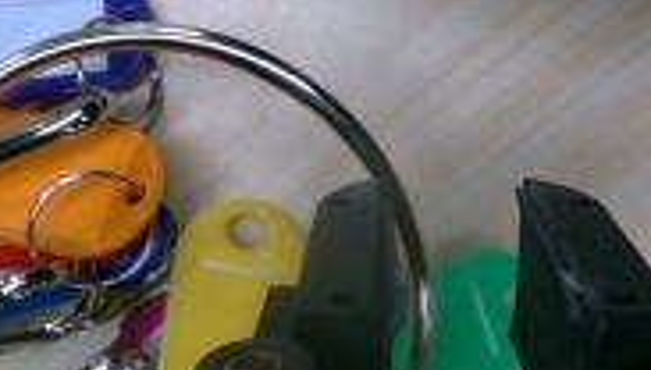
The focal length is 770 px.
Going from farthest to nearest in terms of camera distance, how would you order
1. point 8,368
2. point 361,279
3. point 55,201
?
point 8,368, point 55,201, point 361,279

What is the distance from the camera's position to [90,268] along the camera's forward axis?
0.119 meters

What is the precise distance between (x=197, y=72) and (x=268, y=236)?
30mm

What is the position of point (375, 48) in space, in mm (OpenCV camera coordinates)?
(9, -23, 133)

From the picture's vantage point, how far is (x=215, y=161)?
134 millimetres

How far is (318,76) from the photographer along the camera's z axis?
13.3cm

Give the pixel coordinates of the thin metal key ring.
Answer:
(144, 40)

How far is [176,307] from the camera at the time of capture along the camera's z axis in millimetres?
122

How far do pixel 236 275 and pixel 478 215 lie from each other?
0.043 m

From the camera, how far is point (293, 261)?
0.420 ft

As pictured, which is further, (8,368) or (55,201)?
(8,368)

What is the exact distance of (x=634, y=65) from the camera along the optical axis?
0.133 meters

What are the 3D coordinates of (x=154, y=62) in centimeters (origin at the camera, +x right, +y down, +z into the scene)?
(-2.7, -2.0, 12.8)

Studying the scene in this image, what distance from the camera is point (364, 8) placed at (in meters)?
0.132

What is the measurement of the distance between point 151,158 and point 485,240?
0.059 m

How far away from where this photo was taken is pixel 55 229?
0.114m

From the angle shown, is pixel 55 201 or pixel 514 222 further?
pixel 514 222

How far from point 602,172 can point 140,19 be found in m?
0.084
